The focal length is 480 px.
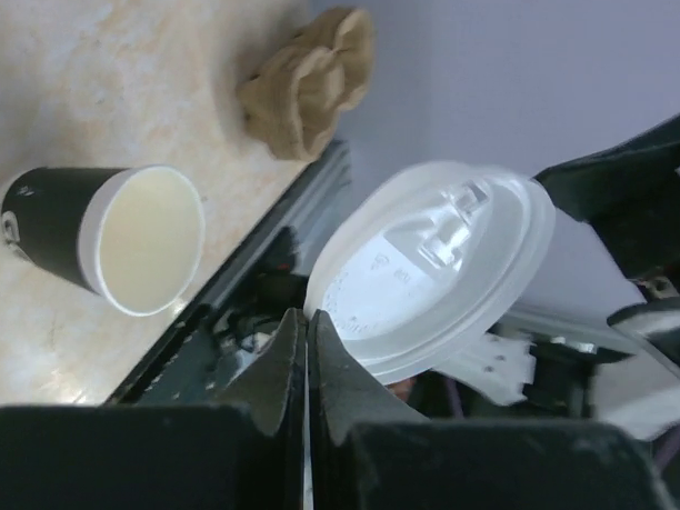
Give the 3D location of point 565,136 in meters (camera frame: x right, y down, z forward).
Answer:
(0.302, -0.160, 0.665)

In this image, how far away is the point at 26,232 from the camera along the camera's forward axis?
0.27 meters

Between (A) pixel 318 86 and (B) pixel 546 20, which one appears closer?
(A) pixel 318 86

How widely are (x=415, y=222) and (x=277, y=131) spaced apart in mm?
358

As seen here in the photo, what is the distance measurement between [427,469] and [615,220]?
0.919 feet

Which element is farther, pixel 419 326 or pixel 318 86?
pixel 318 86

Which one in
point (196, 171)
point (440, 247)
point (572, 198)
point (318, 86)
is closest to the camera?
point (440, 247)

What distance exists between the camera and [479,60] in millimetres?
641

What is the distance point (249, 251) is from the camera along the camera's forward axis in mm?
586

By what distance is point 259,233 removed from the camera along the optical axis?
605mm

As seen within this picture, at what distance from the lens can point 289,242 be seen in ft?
2.20

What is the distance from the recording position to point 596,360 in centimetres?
54.2

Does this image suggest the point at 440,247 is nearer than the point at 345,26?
Yes

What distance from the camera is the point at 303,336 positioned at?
0.394 feet

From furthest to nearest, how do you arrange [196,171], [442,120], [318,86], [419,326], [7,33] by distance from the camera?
[442,120], [318,86], [196,171], [7,33], [419,326]

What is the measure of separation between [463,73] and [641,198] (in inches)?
17.86

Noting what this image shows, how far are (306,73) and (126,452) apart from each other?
484 mm

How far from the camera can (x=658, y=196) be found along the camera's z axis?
260 millimetres

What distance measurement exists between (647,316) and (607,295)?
26.95 inches

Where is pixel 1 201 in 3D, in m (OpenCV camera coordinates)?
(-0.215, -0.034, 0.289)

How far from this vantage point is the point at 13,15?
10.81 inches

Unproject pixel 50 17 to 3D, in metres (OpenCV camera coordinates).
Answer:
(-0.189, -0.155, 0.296)

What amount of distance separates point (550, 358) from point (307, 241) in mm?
366
